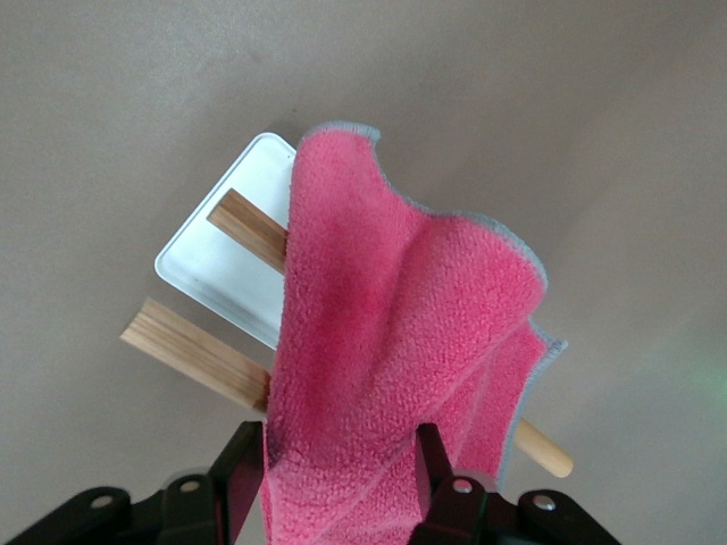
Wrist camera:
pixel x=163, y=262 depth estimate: 10.0 inches.
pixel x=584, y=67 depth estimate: 10.8 inches.
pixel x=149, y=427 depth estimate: 11.6 inches.
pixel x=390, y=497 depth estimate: 6.6 inches.
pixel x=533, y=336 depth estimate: 8.7 inches.
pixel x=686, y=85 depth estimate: 11.6 inches.
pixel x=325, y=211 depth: 6.8 inches.
